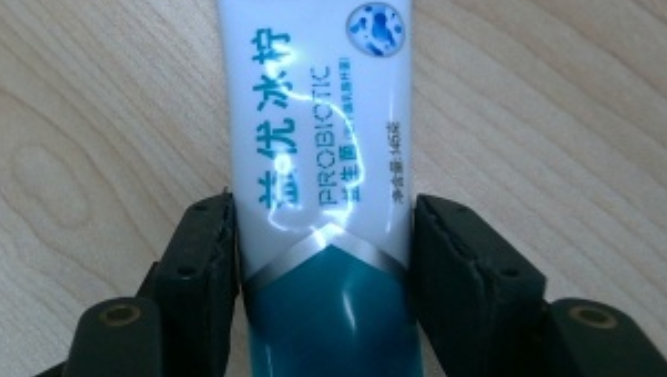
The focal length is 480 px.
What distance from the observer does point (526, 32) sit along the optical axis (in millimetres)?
119

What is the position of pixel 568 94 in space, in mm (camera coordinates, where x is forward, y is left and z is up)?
(118, -54, 22)

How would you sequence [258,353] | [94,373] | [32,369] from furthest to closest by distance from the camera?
[32,369] → [258,353] → [94,373]

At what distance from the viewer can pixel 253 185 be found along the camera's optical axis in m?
0.085

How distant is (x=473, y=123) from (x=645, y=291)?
5.4cm

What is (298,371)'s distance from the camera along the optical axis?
0.079m

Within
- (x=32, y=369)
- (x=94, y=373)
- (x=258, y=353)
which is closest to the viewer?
(x=94, y=373)

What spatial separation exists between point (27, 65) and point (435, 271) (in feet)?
0.347

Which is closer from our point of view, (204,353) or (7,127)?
(204,353)

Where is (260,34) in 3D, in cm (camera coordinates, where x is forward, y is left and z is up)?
(8.6, 1.3, 2.8)

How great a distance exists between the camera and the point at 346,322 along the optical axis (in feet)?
0.265

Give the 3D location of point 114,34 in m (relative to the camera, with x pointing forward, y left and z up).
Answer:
(0.113, 0.053, 0.038)

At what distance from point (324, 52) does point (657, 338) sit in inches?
3.88

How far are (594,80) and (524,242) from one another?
0.135 ft

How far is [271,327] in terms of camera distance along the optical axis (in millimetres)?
81

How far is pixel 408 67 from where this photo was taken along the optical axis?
0.293 feet

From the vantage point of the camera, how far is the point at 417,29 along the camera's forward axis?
0.386 ft

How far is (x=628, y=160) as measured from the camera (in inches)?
4.64

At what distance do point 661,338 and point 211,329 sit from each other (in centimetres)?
10.3

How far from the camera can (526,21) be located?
0.391 feet

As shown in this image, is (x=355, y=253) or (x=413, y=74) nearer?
(x=355, y=253)

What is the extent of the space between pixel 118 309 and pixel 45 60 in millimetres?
78

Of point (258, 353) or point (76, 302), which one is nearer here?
point (258, 353)
